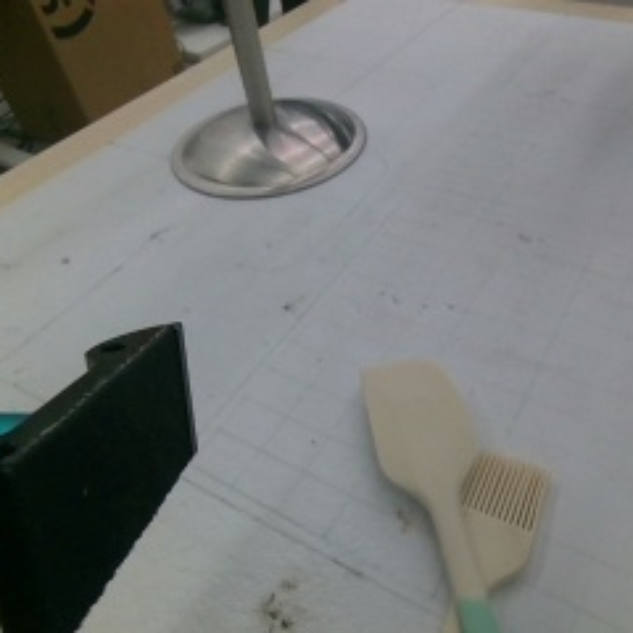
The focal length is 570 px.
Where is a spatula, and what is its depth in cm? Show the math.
Location: (507, 483)
Endpoints: (466, 514), (535, 532)
Size in pixels = sqrt((535 - 466)^2 + (532 - 514)^2) = 71 px
Real size: about 2.7 cm
Depth = focal length * real size / size in pixels = 570 * 2.7 / 71 = 21.7 cm
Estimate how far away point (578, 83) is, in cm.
49.2
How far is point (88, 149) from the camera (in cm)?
45.2
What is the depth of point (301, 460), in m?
0.25
